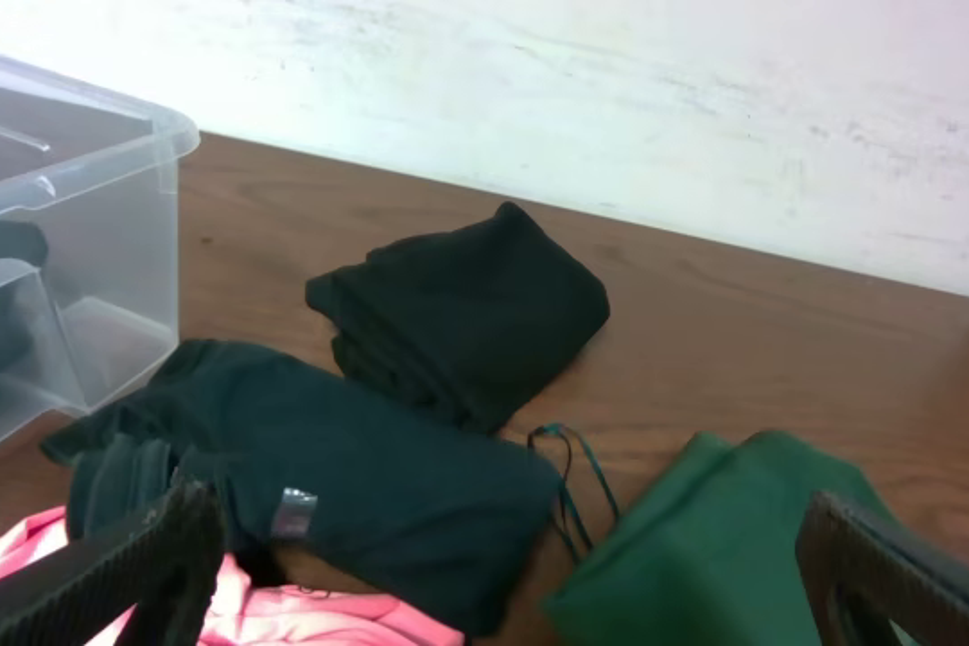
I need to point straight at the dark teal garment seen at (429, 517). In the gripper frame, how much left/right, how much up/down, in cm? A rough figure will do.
The gripper should go 3 cm left and 10 cm down.

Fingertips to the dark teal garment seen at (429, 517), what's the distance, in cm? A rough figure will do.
I'd put it at 15 cm.

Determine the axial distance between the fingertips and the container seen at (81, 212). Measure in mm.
Around 168 mm to go.

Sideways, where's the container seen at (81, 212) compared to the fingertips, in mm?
Probably 182 mm left.

